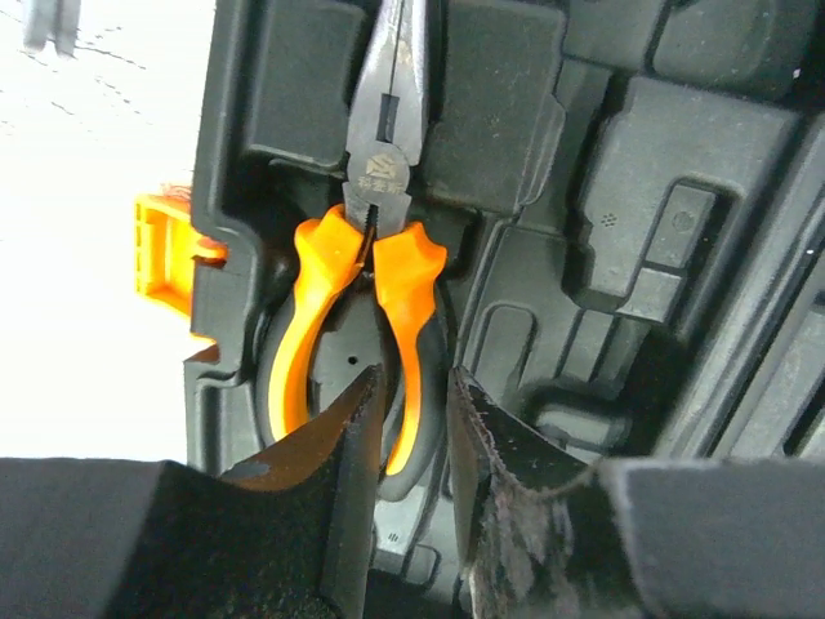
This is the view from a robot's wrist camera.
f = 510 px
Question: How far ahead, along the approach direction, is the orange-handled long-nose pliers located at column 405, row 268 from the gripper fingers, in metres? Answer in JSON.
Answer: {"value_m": 0.010}

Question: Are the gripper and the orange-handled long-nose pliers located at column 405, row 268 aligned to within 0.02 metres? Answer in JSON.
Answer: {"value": false}

